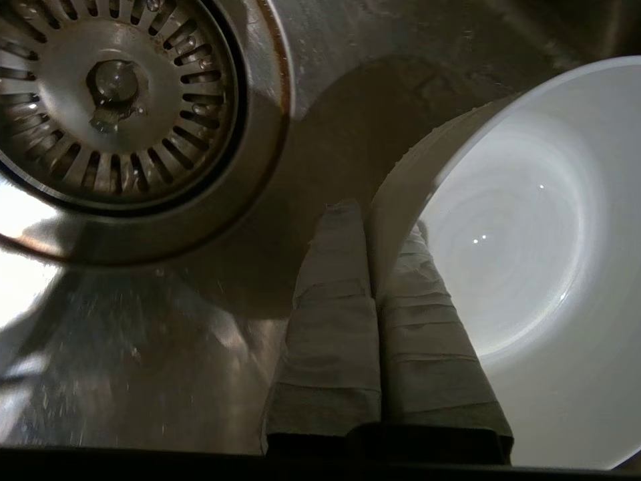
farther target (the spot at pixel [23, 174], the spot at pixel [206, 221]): the spot at pixel [206, 221]
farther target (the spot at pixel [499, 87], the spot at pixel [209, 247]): the spot at pixel [499, 87]
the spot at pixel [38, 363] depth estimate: 14.3 centimetres
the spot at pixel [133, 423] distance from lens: 15.8 centimetres
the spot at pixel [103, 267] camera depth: 15.2 centimetres
